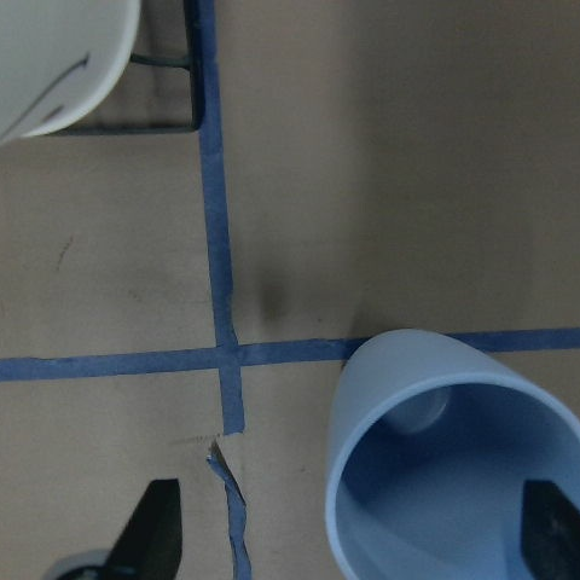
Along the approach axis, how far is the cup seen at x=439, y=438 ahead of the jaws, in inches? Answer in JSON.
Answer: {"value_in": 3.7}
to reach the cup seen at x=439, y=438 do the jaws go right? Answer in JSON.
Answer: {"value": true}
